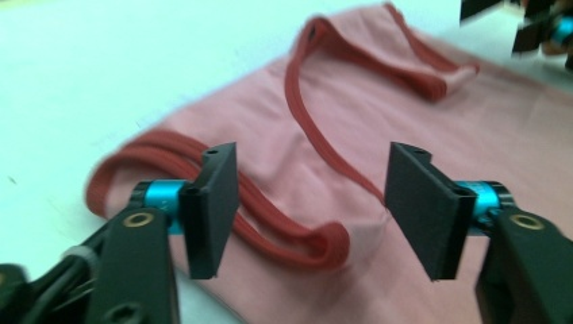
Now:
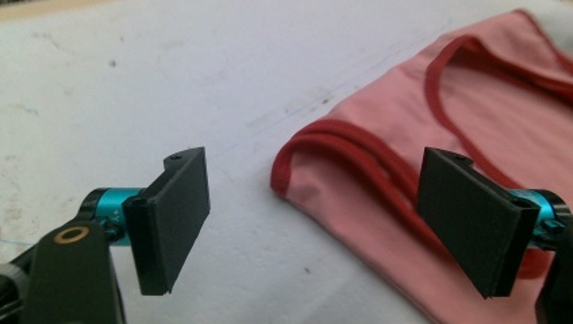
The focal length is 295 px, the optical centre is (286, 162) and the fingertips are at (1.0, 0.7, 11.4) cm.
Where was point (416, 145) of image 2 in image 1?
[253, 144]
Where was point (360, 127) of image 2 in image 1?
[185, 134]
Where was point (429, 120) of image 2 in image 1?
[283, 115]
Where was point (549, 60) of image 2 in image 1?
[404, 47]
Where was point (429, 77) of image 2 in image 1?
[289, 70]
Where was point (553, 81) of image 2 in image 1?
[405, 66]
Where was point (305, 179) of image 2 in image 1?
[124, 196]
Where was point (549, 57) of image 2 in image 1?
[404, 45]
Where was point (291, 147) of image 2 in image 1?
[110, 165]
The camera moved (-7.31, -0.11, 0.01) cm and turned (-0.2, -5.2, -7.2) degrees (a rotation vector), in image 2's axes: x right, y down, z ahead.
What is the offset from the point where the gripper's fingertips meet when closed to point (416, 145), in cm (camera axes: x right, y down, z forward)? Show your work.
Match in image 1: (253, 144)
Lens distortion: small
With the camera's turn undone = (253, 144) rotated by (0.2, 5.2, 7.2) degrees = (282, 141)
Disparity in x = 282 − 416 = -134 px
Pixels from centre = 282 − 286 = -4 px
Depth = (focal length × move right − pixels from centre × move ahead) ÷ disparity = (295 × (-7.31) − (-4) × 0.01) ÷ (-134) = (-2156.45 − (-0.04)) ÷ (-134) = -2156.41 ÷ (-134) = 16.1 cm
Right of the camera = (x − centre x) × depth ÷ focal length = (416 − 286) × 16.1 ÷ 295 = 7.1 cm
Down from the camera = (y − centre y) × depth ÷ focal length = (145 − 162) × 16.1 ÷ 295 = -0.9 cm
From the fingertips = (right, down, depth) − fingertips = (7.1, -0.9, 16.1) − (1.0, 0.7, 11.4) = (6.1, -1.6, 4.7) cm
Between the fingers? no
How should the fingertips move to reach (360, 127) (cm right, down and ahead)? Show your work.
Match in image 1: (185, 134)
Lens distortion: small
With the camera's turn undone = (185, 134) rotated by (0.2, 5.2, 7.2) degrees = (218, 123)
Disparity in x = 218 − 360 = -142 px
Pixels from centre = 218 − 286 = -68 px
Depth = (focal length × move right − pixels from centre × move ahead) ÷ disparity = (295 × (-7.31) − (-68) × 0.01) ÷ (-142) = (-2156.45 − (-0.68)) ÷ (-142) = -2155.77 ÷ (-142) = 15.2 cm
Right of the camera = (x − centre x) × depth ÷ focal length = (360 − 286) × 15.2 ÷ 295 = 3.8 cm
Down from the camera = (y − centre y) × depth ÷ focal length = (127 − 162) × 15.2 ÷ 295 = -1.8 cm
From the fingertips = (right, down, depth) − fingertips = (3.8, -1.8, 15.2) − (1.0, 0.7, 11.4) = (2.8, -2.5, 3.8) cm
Between the fingers? no
